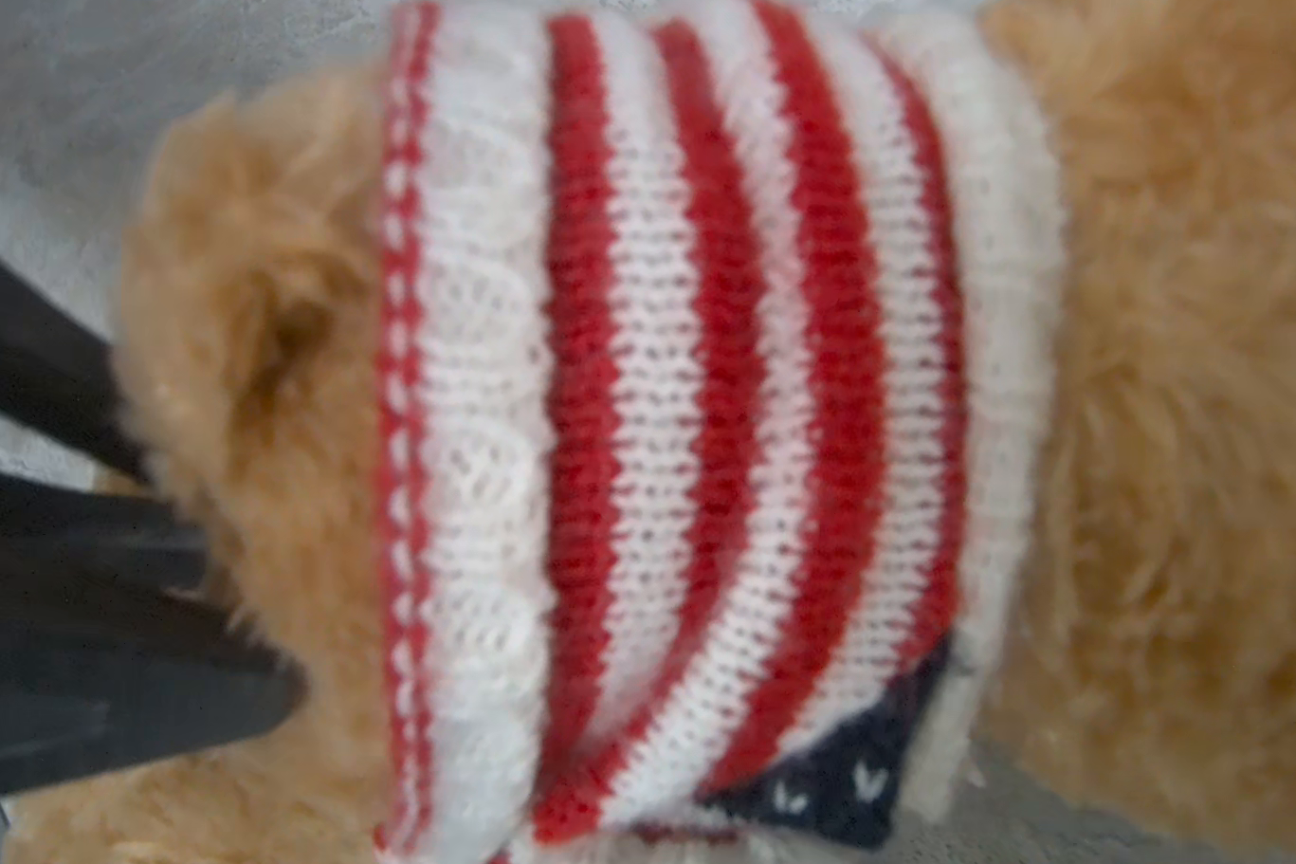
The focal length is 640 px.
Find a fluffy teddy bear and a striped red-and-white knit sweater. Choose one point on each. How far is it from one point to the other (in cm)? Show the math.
Fluffy teddy bear: at (1153, 293), depth: about 6.0 cm
Striped red-and-white knit sweater: at (723, 218), depth: about 5.7 cm
Difference in the image plane: about 4.1 cm
Depth difference = 6.0 - 5.7 = 0.3 cm
Straight-line distance = sqrt(difference in the image plane^2 + depth difference^2) = sqrt(4.1^2 + 0.3^2) = 4.1 cm
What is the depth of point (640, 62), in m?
0.061
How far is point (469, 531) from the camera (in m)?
0.052
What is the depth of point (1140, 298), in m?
0.060
